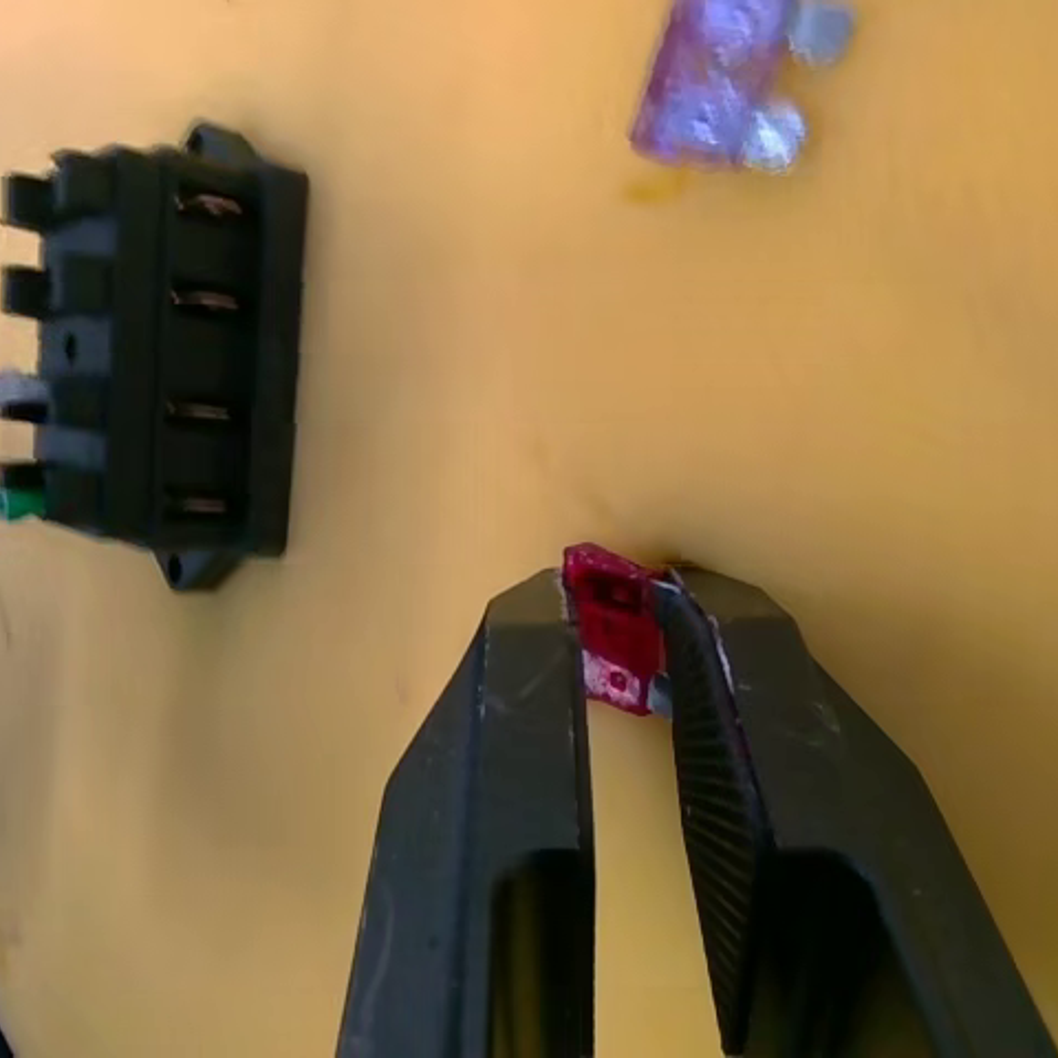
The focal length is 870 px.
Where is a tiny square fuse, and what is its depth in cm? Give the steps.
Location: (611, 627)
Edges: (610, 551), (616, 705)
Size in pixels = √((616 - 610)² + (705 - 551)²) = 154 px
True size ≈ 1.8 cm
Distance = focal length · true size / size in pixels = 870 · 1.8 / 154 = 10.2 cm
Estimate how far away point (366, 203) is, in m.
0.13
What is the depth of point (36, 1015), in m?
0.22
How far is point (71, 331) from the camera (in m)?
0.13
